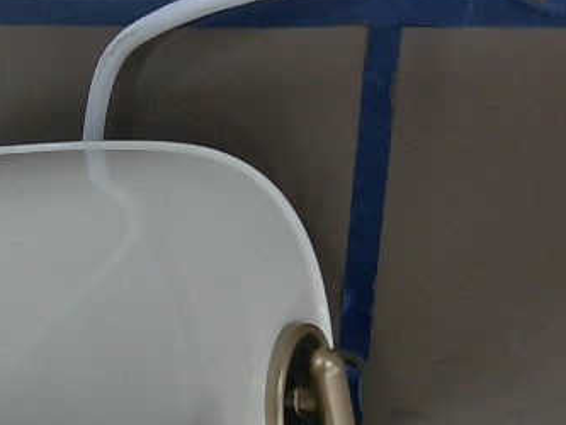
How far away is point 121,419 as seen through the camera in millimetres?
142

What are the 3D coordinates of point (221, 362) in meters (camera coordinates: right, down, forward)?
(-0.014, 0.034, 0.174)

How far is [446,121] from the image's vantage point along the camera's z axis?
0.23 m

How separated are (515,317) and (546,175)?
0.04 meters

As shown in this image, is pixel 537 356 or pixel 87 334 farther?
pixel 537 356

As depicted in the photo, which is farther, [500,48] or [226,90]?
[226,90]

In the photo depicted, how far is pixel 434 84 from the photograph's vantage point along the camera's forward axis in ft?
0.74

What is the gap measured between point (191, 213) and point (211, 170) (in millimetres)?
30

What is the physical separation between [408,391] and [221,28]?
12.6 cm

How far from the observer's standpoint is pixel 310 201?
0.807 feet

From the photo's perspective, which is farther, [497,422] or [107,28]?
[107,28]

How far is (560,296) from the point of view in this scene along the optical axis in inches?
8.72

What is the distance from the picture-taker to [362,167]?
0.24 metres

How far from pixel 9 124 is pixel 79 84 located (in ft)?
0.12

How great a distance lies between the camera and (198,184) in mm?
205

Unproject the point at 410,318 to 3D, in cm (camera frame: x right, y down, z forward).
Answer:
(3.8, 3.2, 23.9)

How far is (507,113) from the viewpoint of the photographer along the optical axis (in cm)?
22.0

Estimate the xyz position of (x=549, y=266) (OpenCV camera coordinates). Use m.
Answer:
(0.072, 0.015, 0.221)

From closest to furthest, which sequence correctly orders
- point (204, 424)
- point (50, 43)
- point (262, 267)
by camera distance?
point (204, 424) → point (262, 267) → point (50, 43)

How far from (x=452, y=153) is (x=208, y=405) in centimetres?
10.4

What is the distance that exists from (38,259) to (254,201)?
8.3 centimetres

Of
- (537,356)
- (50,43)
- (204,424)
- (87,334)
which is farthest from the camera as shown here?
(50,43)

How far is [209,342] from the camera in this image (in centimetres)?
17.2
